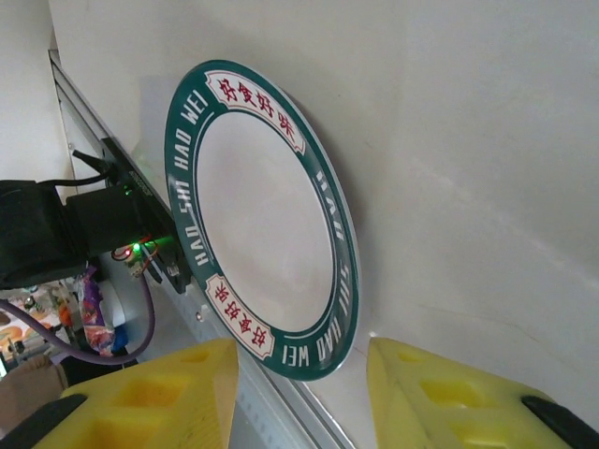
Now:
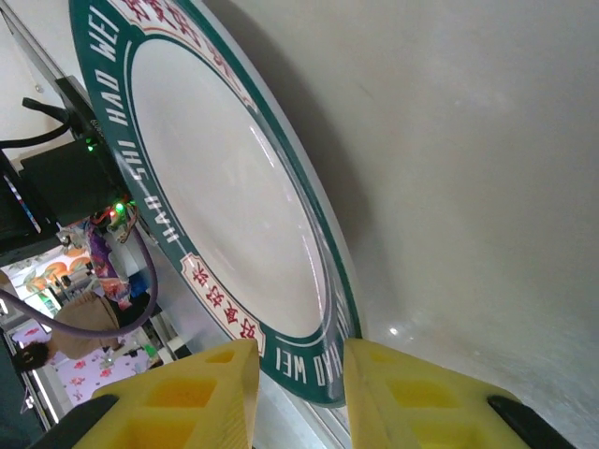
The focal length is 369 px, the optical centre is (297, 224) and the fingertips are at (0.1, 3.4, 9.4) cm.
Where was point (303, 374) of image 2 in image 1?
[306, 359]
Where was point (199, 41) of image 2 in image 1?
[273, 114]
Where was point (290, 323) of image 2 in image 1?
[298, 320]
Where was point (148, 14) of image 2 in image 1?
[237, 97]
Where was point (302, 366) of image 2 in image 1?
[306, 352]
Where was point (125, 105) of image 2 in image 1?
[191, 154]
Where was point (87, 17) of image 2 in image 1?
[187, 95]
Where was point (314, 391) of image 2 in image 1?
[315, 368]
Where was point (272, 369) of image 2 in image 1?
[278, 364]
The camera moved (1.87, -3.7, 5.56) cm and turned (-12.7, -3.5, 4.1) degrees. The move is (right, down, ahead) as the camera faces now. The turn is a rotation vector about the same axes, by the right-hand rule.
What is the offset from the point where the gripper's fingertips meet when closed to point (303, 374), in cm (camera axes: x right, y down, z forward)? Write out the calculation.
In image 1: (306, 359)
Lens distortion: small
With the camera's turn undone = (306, 359) rotated by (12.7, 3.5, -4.1) degrees = (334, 271)
Shift in y = 271 − 374 = -103 px
Pixels from centre = 271 − 224 = 47 px
Depth = (focal length × move down − pixels from centre × move ahead) / shift = (369 × (-3.7) − 47 × 5.56) / (-103) = (-1365.3 − 261.32) / (-103) = -1626.62 / (-103) = 15.8 cm
Right of the camera = (x − centre x) × depth / focal length = (303 − 297) × 15.8 / 369 = 0.3 cm
Down from the camera = (y − centre y) × depth / focal length = (374 − 224) × 15.8 / 369 = 6.4 cm
From the fingertips = (right, down, depth) − fingertips = (0.3, 6.4, 15.8) − (0.1, 3.4, 9.4) = (0.2, 3.0, 6.4) cm
Between the fingers? no
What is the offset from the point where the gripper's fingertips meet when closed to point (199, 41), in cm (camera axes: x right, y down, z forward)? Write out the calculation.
In image 1: (273, 114)
Lens distortion: small
With the camera's turn undone = (273, 114) rotated by (12.7, 3.5, -4.1) degrees = (283, 19)
Shift in x = 283 − 199 = 84 px
Pixels from centre = 283 − 297 = -14 px
Depth = (focal length × move right − pixels from centre × move ahead) / shift = (369 × 1.87 − (-14) × 5.56) / 84 = (690.03 − (-77.84)) / 84 = 767.87 / 84 = 9.1 cm
Right of the camera = (x − centre x) × depth / focal length = (199 − 297) × 9.1 / 369 = -2.4 cm
Down from the camera = (y − centre y) × depth / focal length = (41 − 224) × 9.1 / 369 = -4.5 cm
From the fingertips = (right, down, depth) − fingertips = (-2.4, -4.5, 9.1) − (0.1, 3.4, 9.4) = (-2.5, -7.9, -0.3) cm
Between the fingers? no
